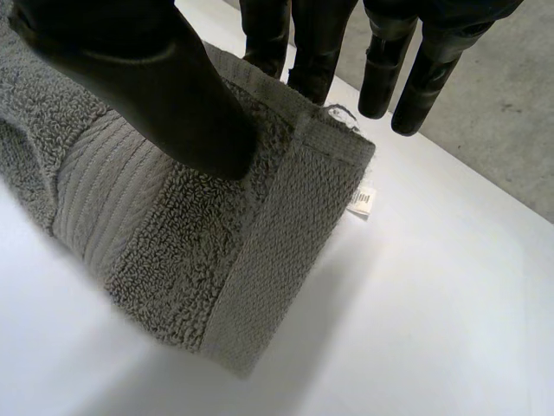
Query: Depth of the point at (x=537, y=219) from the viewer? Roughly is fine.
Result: Around 54 cm.
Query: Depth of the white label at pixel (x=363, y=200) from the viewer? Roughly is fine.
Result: Around 32 cm.
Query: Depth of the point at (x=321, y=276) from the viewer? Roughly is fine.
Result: Around 23 cm.
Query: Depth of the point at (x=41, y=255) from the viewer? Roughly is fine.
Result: Around 16 cm.
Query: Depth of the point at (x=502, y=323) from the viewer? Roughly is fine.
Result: Around 27 cm.
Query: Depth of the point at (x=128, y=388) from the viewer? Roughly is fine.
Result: Around 14 cm.
